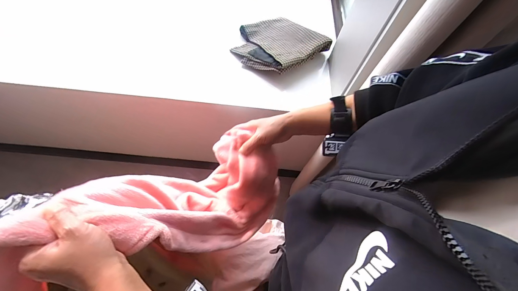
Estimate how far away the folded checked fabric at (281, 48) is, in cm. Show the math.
Opposite edges: (240, 26), (313, 57)
Real span ≈ 31.5 cm
Span in the image = √((313 − 240)² + (57 − 26)²) = 79 px
Focal length ≈ 240 px
Distance from the camera = focal length × real span / span in the image = 240 × 31.5 / 79 = 95.7 cm
